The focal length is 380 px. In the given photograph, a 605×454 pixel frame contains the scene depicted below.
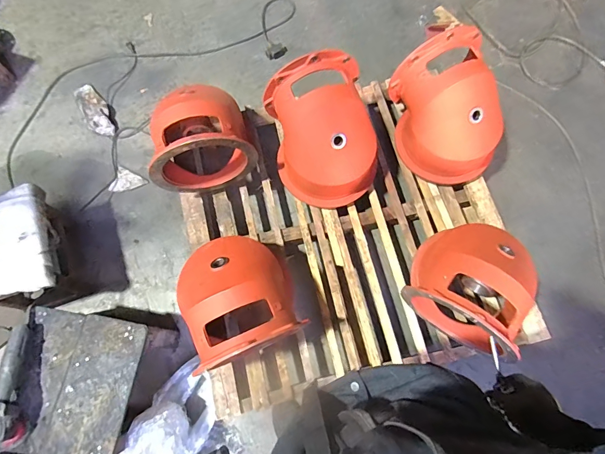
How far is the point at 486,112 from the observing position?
3.990 feet

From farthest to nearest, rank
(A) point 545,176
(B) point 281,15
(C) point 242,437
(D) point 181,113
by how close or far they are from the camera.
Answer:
(B) point 281,15 → (A) point 545,176 → (C) point 242,437 → (D) point 181,113

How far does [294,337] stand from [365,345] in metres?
0.247

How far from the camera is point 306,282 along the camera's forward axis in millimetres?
1435

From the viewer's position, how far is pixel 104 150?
1673 mm

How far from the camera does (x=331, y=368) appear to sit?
4.366ft

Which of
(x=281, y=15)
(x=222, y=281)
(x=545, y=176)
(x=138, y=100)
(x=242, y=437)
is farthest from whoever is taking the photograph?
(x=281, y=15)

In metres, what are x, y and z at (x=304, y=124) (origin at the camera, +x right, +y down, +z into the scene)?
(0.005, -0.337, 1.251)

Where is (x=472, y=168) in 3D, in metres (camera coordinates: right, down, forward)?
(0.594, -0.203, 1.330)

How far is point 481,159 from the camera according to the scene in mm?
1298

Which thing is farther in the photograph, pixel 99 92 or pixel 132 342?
pixel 99 92

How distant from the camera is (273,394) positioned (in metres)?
1.263

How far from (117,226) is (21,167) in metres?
0.570

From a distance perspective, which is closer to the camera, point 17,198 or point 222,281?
point 222,281

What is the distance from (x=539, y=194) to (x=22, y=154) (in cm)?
223.0

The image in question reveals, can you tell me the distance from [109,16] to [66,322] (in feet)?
5.381

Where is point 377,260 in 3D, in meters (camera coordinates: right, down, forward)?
(0.299, 0.131, 1.505)

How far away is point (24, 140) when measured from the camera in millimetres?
1696

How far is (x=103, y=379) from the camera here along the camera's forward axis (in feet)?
3.483

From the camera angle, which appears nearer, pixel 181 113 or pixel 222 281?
pixel 222 281

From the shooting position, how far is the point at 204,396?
4.320ft

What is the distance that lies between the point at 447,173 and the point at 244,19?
1313 mm

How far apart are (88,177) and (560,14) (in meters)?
2.405
